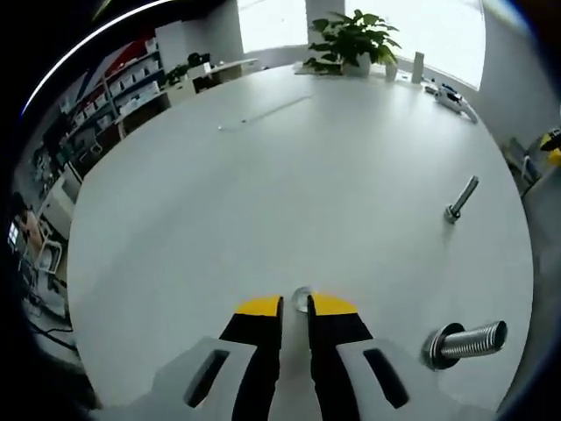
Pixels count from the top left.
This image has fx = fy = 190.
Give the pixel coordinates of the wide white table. (289,184)
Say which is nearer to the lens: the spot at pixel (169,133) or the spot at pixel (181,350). spot at pixel (181,350)
